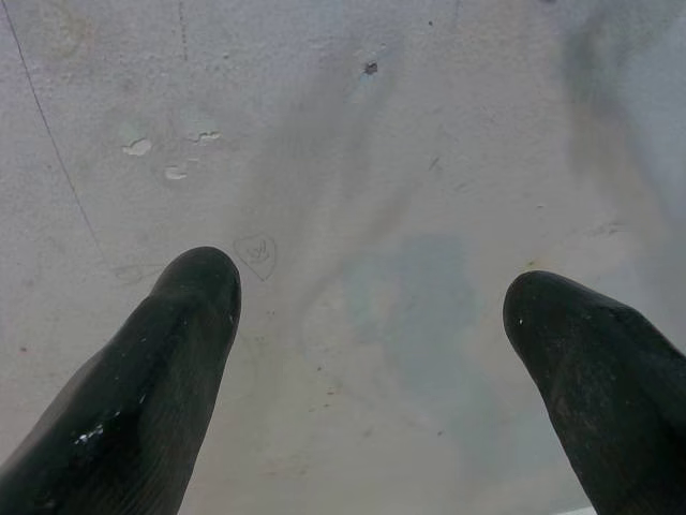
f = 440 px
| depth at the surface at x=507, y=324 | 10.5 centimetres |
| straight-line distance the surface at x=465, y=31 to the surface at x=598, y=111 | 12.2 centimetres |
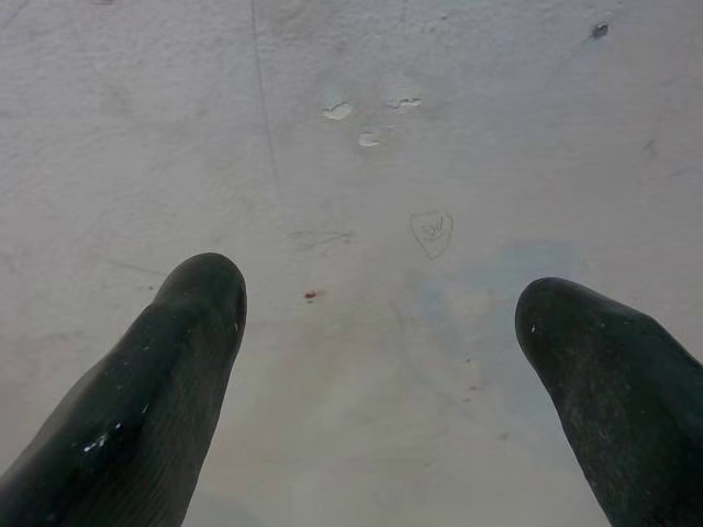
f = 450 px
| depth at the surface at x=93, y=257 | 34.2 centimetres |
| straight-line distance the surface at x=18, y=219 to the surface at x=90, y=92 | 12.4 centimetres |
